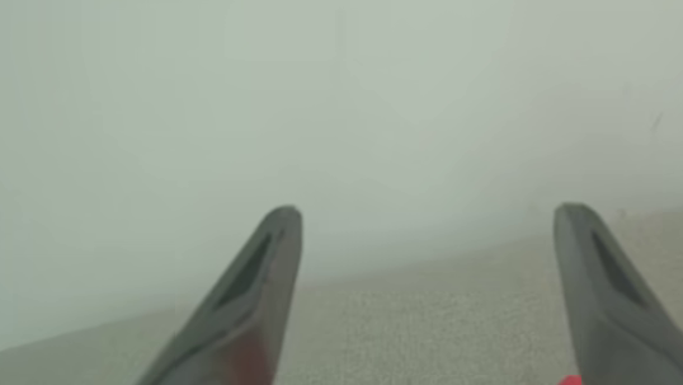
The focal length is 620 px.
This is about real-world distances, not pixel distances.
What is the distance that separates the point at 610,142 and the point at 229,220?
1.122 feet

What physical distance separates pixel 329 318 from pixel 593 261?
0.297 metres

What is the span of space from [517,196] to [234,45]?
27.3cm

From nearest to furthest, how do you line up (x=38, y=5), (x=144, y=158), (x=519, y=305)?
1. (x=519, y=305)
2. (x=38, y=5)
3. (x=144, y=158)

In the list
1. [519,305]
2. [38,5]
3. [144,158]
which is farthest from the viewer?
[144,158]

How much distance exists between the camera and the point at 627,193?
1.798 feet

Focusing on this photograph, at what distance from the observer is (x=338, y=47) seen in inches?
18.89

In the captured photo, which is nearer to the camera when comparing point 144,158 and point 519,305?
point 519,305

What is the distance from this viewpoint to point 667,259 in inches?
14.57

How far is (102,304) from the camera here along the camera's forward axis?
556 millimetres

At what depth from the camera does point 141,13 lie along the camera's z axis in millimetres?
464

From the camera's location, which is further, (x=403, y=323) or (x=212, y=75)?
(x=212, y=75)

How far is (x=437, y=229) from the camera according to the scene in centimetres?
54.9

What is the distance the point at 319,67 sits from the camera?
486mm

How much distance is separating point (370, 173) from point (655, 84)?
0.262 m

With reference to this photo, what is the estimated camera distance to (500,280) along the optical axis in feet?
1.251

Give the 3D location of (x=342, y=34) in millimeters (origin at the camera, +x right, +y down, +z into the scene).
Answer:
(3, -121, 476)

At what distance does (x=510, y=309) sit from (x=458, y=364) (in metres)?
0.056

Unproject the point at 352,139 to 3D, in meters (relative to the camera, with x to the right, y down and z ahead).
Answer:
(0.011, -0.044, 0.510)

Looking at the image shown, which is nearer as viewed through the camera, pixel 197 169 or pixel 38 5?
pixel 38 5

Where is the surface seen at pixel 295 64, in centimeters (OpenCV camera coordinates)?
(-3.3, -9.9, 48.3)

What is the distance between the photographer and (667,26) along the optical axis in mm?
487

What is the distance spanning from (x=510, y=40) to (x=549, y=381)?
29.4cm
